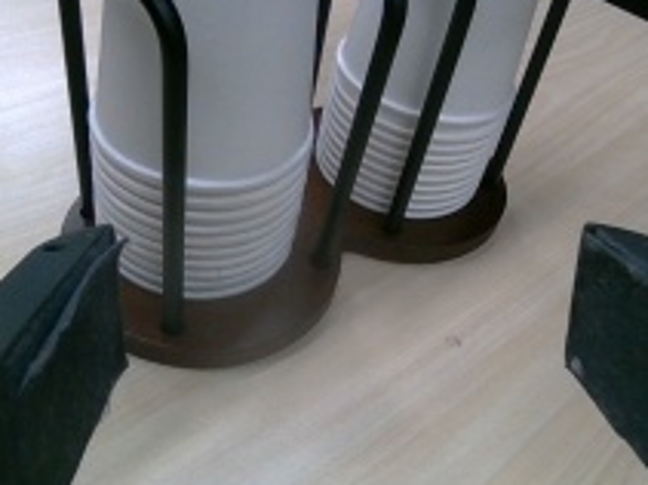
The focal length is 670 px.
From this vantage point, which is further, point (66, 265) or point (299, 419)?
point (299, 419)

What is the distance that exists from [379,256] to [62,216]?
0.429 ft

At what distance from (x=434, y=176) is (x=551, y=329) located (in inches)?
3.00

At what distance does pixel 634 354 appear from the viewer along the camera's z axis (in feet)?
0.29

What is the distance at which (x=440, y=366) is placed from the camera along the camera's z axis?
9.74 inches

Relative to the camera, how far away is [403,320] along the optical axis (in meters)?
0.26

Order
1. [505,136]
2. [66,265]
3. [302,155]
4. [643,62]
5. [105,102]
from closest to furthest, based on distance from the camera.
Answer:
[66,265]
[105,102]
[302,155]
[505,136]
[643,62]

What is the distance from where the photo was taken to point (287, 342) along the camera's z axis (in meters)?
0.23

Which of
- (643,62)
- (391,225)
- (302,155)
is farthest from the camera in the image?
(643,62)

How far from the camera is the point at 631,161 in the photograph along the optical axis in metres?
0.38

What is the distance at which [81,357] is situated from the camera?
0.270 ft

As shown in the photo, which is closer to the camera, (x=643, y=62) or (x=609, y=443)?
(x=609, y=443)

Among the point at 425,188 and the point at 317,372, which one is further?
the point at 425,188

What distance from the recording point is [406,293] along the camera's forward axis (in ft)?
0.89

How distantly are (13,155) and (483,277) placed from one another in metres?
0.21

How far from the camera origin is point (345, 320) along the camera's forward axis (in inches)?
10.02

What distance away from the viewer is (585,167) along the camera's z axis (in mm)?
361

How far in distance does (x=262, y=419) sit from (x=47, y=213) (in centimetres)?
12.5

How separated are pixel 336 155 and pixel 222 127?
9.9cm

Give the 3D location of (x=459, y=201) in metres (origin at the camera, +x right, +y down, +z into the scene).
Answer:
(0.057, -0.018, 0.290)

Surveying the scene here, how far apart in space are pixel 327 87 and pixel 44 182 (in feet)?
0.55

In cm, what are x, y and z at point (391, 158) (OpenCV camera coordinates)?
(2.6, -3.3, 26.5)

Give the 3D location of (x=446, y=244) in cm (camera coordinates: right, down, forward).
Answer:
(5.0, 0.0, 28.0)
